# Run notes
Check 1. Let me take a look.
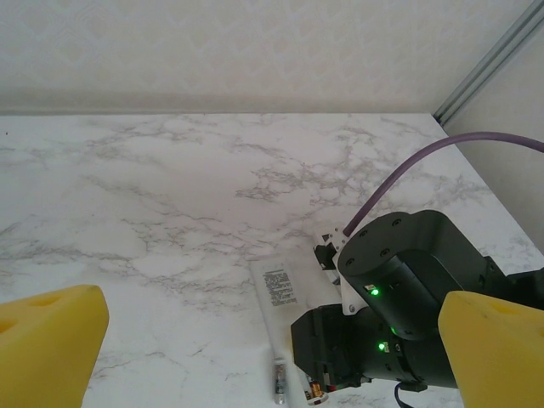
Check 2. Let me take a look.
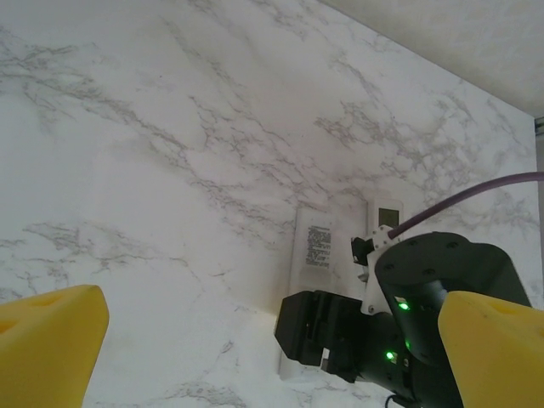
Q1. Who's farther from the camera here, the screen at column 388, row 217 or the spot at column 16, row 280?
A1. the screen at column 388, row 217

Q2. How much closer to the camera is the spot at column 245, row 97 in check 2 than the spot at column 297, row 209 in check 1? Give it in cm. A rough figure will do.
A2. 13 cm

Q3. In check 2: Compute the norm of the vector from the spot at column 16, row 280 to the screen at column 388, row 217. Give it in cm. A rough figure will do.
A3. about 39 cm

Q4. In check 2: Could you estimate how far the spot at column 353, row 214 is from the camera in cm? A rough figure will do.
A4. about 42 cm

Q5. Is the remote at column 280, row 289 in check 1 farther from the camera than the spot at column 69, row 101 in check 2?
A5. yes

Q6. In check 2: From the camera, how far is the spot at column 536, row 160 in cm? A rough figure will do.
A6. about 72 cm

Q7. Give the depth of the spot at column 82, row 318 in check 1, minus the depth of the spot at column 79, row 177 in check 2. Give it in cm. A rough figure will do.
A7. -20 cm

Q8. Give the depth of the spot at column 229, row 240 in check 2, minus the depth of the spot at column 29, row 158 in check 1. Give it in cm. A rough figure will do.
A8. -7 cm

